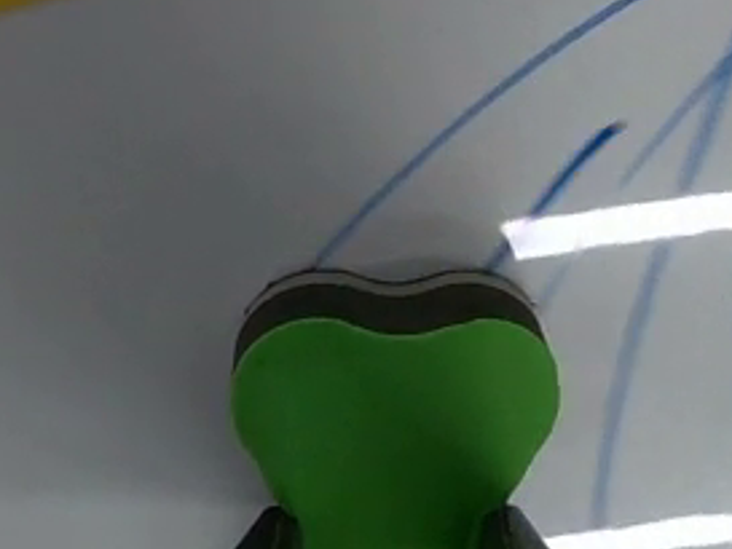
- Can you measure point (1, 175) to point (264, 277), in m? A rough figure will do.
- About 0.03 metres.
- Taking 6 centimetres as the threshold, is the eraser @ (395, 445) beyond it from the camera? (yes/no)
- Yes.
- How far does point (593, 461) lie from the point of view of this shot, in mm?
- About 154 millimetres.
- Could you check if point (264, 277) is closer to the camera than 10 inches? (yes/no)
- Yes.
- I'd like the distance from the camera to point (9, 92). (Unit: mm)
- About 130 millimetres.
